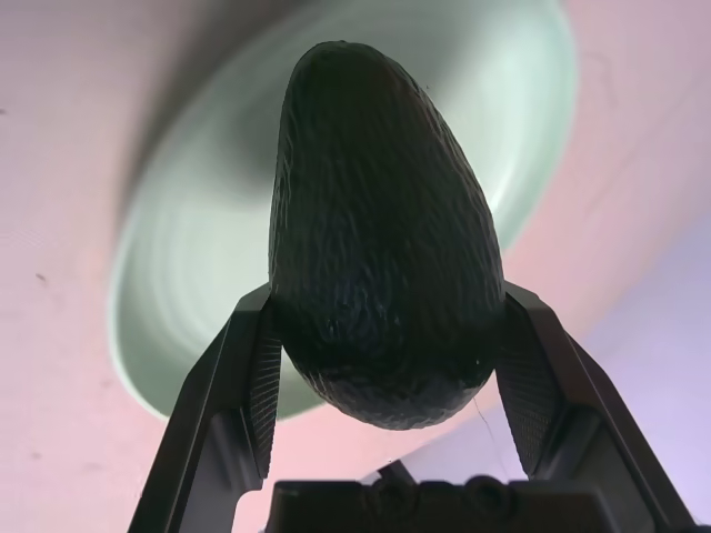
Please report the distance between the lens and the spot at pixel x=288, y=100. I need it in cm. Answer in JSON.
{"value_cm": 10.0}
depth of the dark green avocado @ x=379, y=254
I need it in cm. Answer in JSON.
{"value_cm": 8.9}
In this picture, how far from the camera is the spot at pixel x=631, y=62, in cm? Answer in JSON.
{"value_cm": 19.5}
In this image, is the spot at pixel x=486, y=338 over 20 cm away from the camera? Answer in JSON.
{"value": false}
